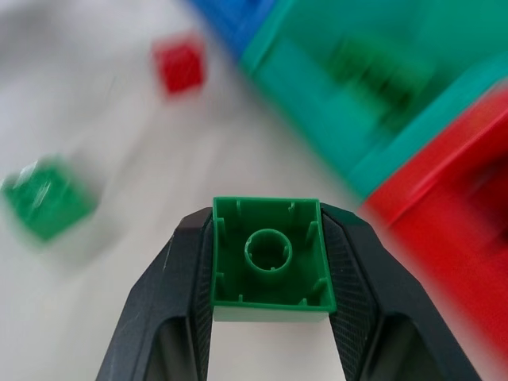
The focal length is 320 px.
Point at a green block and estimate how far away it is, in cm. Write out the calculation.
Position in the image: (271, 275)
Edge pixels: (273, 198), (273, 321)
Size in the image = 321 - 198 = 123 px
True size: about 3.3 cm
Distance = focal length * true size / size in the image = 320 * 3.3 / 123 = 8.6 cm
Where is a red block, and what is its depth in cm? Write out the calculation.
Position in the image: (178, 59)
Edge pixels: (176, 41), (184, 90)
Size in the image = sqrt((184 - 176)^2 + (90 - 41)^2) = 50 px
True size: about 3.2 cm
Distance = focal length * true size / size in the image = 320 * 3.2 / 50 = 20.5 cm
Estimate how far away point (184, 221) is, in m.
0.085
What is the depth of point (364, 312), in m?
0.061
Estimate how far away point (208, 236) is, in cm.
8.2
